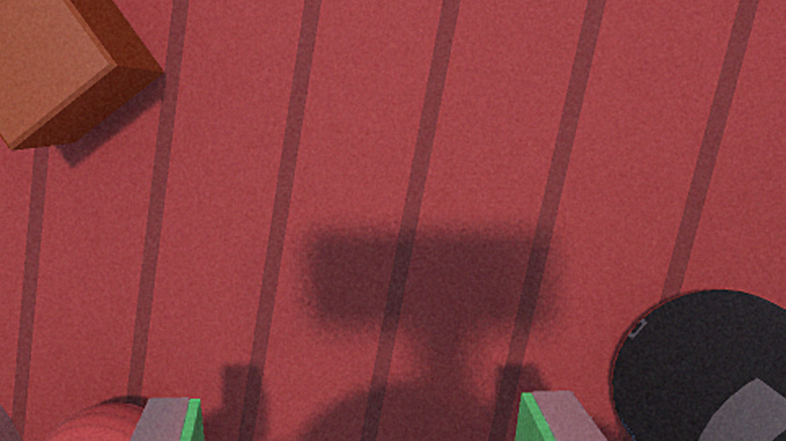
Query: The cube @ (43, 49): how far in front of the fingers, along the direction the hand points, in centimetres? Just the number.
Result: 4.6
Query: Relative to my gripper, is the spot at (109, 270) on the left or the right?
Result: left
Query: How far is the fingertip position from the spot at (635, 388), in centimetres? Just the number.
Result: 7.6
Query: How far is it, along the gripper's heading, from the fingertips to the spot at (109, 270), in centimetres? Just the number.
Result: 6.6
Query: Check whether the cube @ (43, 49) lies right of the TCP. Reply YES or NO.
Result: NO
